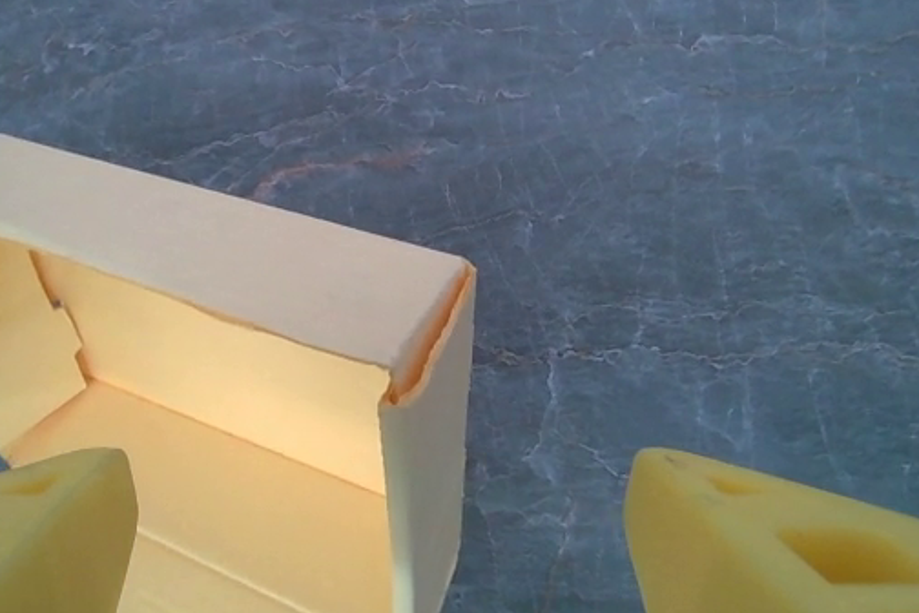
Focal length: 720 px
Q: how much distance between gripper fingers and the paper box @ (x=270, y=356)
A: 113 mm.
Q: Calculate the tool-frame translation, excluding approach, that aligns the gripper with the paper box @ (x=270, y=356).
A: Left by 31 mm and down by 52 mm.
